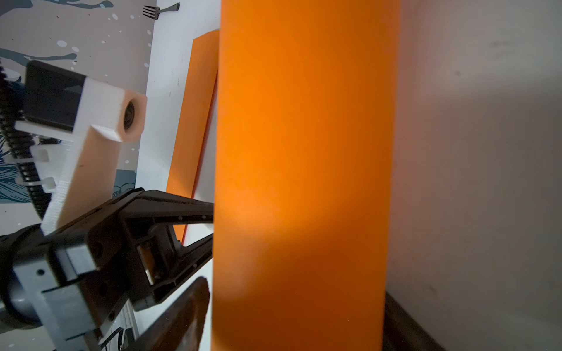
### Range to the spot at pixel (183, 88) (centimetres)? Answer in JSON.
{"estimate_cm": 29.4}

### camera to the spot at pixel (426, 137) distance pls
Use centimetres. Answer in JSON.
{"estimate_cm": 8.3}

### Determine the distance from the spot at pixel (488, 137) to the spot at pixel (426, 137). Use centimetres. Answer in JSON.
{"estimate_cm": 1.8}

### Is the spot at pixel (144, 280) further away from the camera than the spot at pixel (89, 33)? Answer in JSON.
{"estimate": false}

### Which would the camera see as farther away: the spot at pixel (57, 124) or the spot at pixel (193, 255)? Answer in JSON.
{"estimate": "spot at pixel (193, 255)"}

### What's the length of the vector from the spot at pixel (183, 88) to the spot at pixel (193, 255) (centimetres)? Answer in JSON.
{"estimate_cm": 24.6}

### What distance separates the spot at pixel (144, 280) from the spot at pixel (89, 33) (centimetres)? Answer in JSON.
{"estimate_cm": 61.4}

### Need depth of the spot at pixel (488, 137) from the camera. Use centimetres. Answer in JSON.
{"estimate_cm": 7.0}

